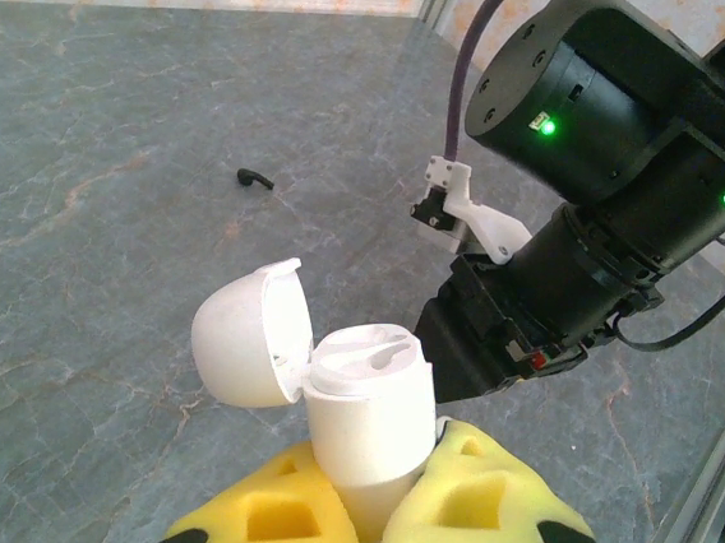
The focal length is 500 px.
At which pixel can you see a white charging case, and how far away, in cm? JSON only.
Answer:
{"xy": [372, 412], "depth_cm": 7.1}

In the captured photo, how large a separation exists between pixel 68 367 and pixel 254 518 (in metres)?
0.26

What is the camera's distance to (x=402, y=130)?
59.0cm

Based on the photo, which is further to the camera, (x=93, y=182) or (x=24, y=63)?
(x=24, y=63)

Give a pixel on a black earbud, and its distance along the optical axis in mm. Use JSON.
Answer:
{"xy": [252, 176], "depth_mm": 428}

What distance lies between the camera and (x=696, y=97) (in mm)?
175

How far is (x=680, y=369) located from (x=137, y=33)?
0.65 m

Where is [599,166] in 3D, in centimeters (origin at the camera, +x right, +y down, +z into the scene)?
(9.2, -4.1, 19.4)

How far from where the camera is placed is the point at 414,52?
0.76 m

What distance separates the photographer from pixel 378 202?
48.4 centimetres

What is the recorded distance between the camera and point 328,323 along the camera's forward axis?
367 millimetres

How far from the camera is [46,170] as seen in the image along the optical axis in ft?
1.21

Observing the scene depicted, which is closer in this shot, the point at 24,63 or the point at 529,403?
the point at 529,403

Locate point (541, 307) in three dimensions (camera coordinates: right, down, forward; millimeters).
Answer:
(89, 18, 247)

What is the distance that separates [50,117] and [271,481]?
1.437 ft

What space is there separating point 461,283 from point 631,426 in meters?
0.25

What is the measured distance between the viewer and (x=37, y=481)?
243mm

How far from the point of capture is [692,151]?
0.644ft

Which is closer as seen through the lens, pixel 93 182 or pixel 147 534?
pixel 147 534
